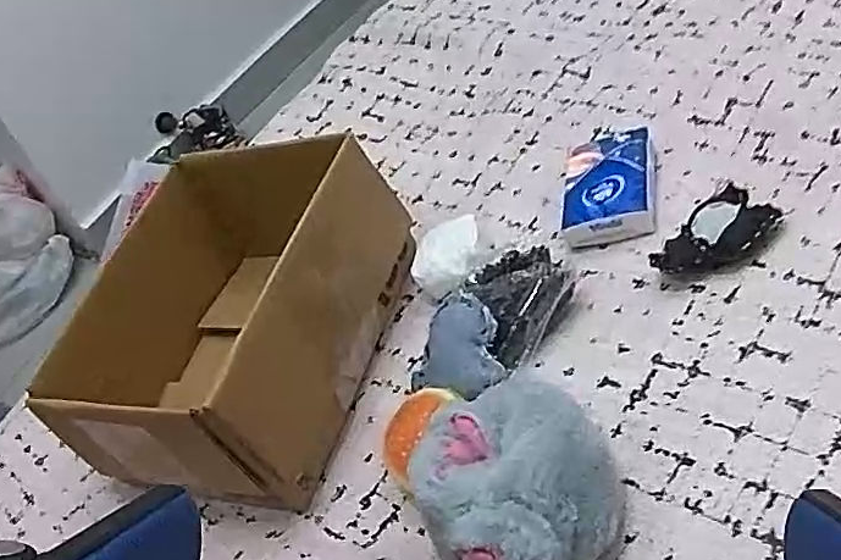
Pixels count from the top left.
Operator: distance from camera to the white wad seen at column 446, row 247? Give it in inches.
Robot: 20.8 in
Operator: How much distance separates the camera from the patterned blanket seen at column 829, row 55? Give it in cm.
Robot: 54.9 cm
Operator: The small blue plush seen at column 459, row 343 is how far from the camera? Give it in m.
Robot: 0.456 m
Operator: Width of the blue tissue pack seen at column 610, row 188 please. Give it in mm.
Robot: 53 mm
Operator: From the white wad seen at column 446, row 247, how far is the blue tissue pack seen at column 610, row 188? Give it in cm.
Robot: 10.1 cm
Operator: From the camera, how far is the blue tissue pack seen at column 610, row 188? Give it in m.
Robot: 0.504 m
